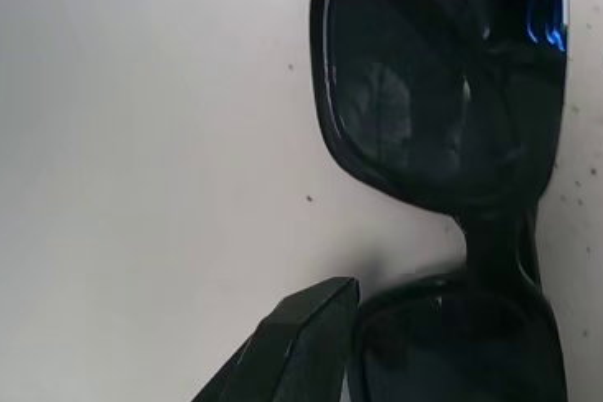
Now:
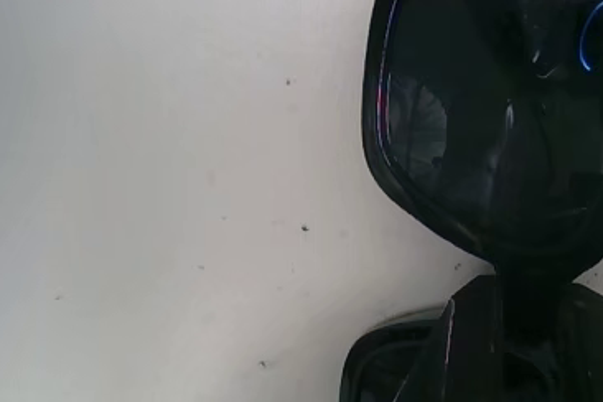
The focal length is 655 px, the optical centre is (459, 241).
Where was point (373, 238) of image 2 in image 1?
[371, 204]
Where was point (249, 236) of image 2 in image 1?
[260, 207]
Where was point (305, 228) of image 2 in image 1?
[310, 198]
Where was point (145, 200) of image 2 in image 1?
[167, 177]
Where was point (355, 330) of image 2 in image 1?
hidden
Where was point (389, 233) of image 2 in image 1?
[385, 199]
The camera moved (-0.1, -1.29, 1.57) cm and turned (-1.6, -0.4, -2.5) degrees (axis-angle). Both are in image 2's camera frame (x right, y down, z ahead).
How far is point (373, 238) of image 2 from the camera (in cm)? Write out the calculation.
Same point in image 1: (371, 204)
Lens distortion: small
Corrected for the turn = (371, 204) rotated by (1.6, 0.4, 2.5) degrees = (378, 182)
Parallax in y = 182 - 238 = -56 px
Pixels from centre = 182 - 241 = -59 px
Depth = (focal length * move down - pixels from centre * move ahead) / parallax = (655 * (-1.29) - (-59) * 1.57) / (-56) = (-844.95 - (-92.63)) / (-56) = -752.32 / (-56) = 13.4 cm
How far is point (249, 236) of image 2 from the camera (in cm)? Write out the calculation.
Same point in image 1: (260, 207)
Lens distortion: small
Corrected for the turn = (260, 207) rotated by (1.6, 0.4, 2.5) degrees = (267, 180)
Parallax in y = 180 - 236 = -56 px
Pixels from centre = 180 - 241 = -61 px
Depth = (focal length * move down - pixels from centre * move ahead) / parallax = (655 * (-1.29) - (-61) * 1.57) / (-56) = (-844.95 - (-95.77)) / (-56) = -749.18 / (-56) = 13.4 cm
